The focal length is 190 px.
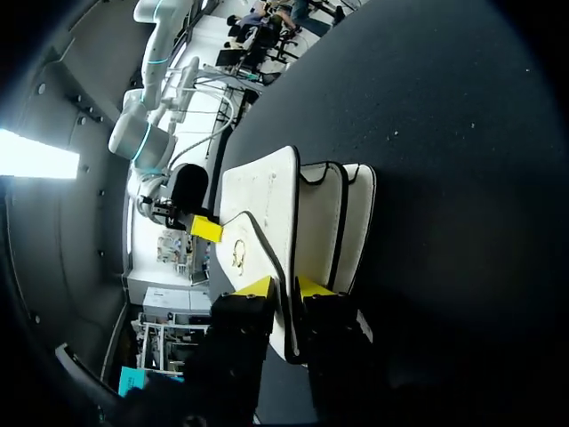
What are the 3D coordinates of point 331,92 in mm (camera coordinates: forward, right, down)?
(149, 44, -113)

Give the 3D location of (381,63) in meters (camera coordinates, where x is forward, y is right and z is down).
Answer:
(0.094, 0.073, -0.111)

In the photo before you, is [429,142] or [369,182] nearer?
[429,142]

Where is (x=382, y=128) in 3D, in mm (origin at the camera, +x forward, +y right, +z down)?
(100, 63, -53)

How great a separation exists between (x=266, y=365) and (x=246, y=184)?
24.5cm

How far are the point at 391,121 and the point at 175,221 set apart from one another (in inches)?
11.72

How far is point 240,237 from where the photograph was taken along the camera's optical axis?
0.544ft

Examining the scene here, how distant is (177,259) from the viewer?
4.796 metres

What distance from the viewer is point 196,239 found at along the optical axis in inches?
179.06

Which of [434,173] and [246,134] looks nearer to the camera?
[434,173]

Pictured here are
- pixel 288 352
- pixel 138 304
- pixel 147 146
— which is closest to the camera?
pixel 288 352

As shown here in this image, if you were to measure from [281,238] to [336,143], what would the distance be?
8.8 centimetres

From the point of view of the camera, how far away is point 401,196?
0.088 m

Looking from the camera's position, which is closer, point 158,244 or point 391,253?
point 391,253

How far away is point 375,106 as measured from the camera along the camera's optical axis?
104 millimetres

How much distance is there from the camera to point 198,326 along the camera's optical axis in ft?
9.879

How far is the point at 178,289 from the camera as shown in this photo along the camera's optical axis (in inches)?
165.17

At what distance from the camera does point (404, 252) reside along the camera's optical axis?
8.3 cm

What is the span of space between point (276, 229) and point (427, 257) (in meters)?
0.088

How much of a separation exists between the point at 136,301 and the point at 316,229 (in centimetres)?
628.1

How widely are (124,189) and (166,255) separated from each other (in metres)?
2.296

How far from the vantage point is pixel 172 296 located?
380.1 cm

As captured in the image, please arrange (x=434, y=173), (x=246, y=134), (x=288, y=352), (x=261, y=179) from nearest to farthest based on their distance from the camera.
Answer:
(x=434, y=173) → (x=288, y=352) → (x=261, y=179) → (x=246, y=134)
